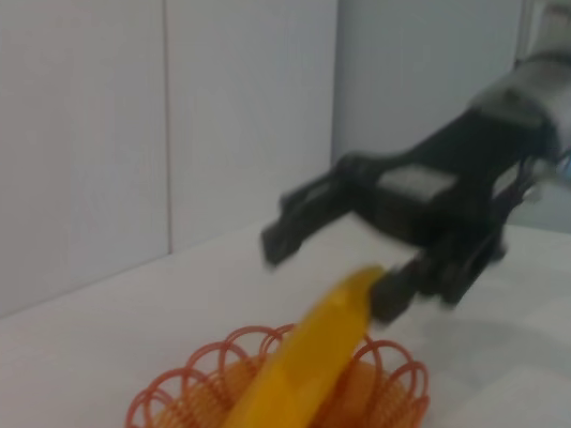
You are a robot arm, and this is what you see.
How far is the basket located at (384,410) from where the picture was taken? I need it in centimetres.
Roughly 34.1 cm.
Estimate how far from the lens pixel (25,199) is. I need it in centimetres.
Roughly 50.3 cm.
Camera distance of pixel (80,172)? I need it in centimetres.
Roughly 54.8 cm.
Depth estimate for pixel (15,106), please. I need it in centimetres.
Roughly 48.3 cm.
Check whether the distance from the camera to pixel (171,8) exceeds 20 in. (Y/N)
Y.
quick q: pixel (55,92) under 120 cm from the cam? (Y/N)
Y.
